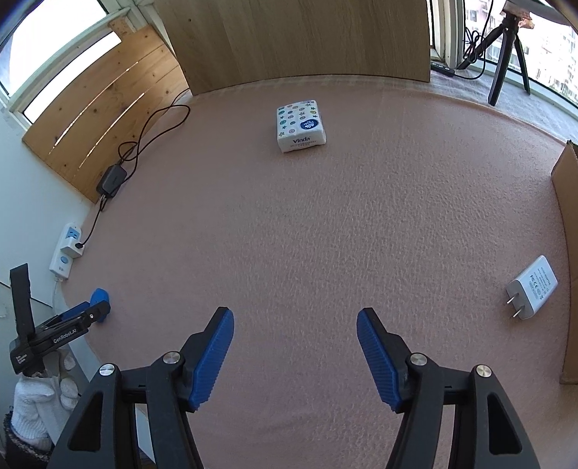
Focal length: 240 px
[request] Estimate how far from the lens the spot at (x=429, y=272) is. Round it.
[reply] Estimated at 17 cm.
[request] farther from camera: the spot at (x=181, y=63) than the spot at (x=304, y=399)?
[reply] yes
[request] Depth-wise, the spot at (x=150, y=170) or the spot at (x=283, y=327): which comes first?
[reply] The spot at (x=283, y=327), I think.
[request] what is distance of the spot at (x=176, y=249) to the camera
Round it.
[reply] About 26 cm.
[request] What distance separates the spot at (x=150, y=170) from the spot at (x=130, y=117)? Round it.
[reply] About 24 cm apart.
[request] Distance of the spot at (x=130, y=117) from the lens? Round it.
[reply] The depth is 46 cm.
